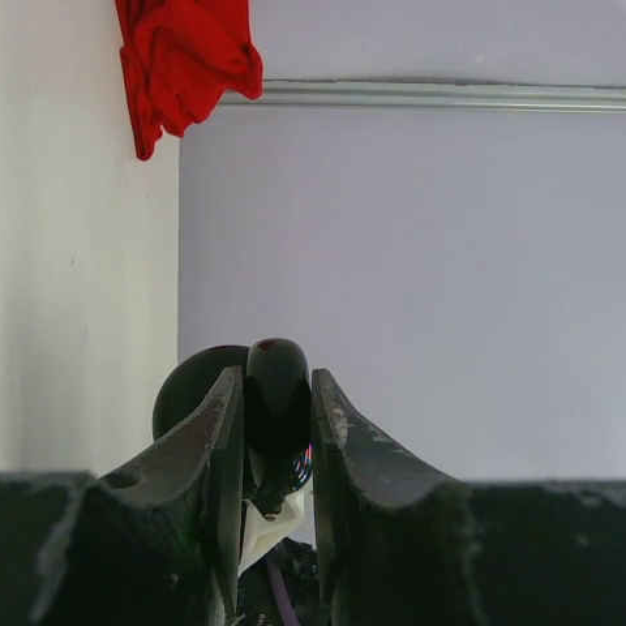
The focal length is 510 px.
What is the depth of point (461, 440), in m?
0.80
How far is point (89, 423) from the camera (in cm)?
38.0
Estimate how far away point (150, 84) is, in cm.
48.5
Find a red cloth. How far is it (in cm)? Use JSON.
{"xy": [189, 51], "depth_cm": 46.5}
